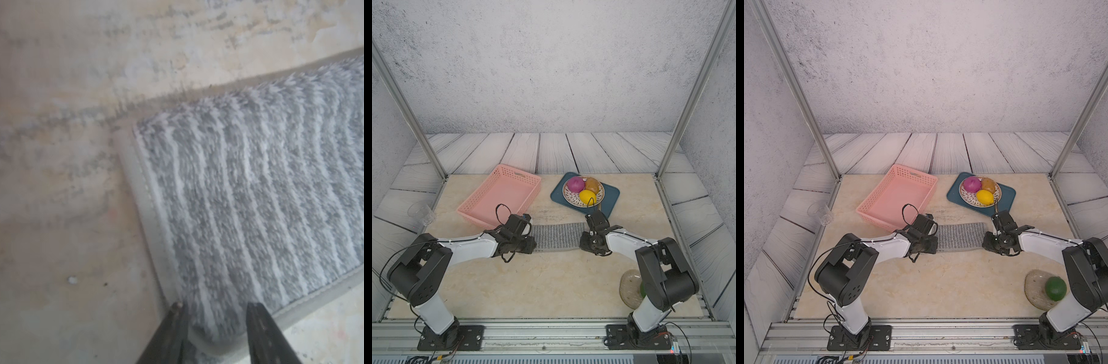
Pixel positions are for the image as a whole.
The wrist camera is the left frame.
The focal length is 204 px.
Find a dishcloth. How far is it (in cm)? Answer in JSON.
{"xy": [307, 189], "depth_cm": 11.5}
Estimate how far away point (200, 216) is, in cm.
10.2
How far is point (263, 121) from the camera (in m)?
0.109
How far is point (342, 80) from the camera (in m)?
0.124
